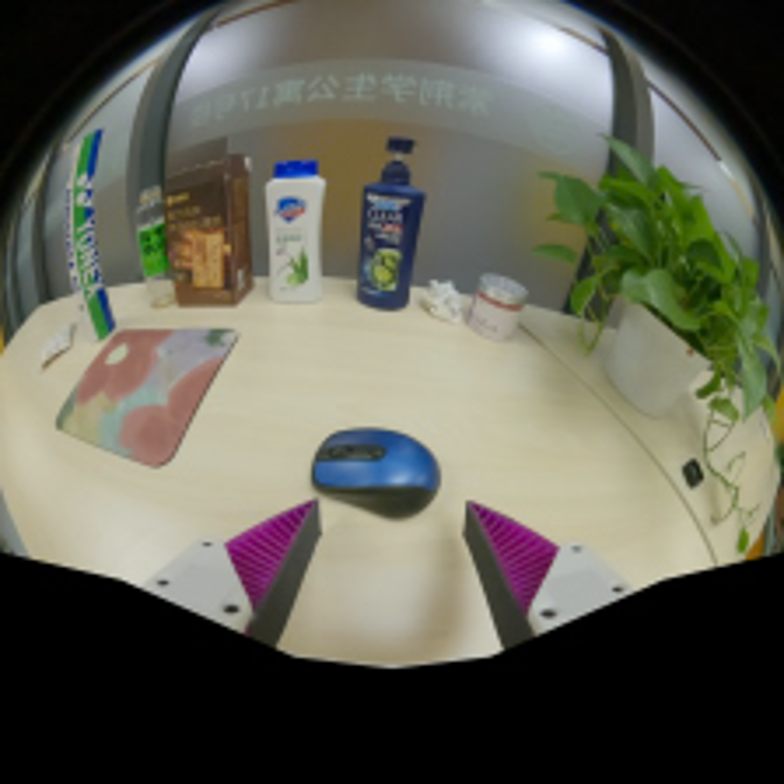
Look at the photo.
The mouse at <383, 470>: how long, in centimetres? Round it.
~9cm

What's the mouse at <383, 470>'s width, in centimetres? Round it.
~5cm

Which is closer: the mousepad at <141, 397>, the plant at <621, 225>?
The plant

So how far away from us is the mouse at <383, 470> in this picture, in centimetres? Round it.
~20cm

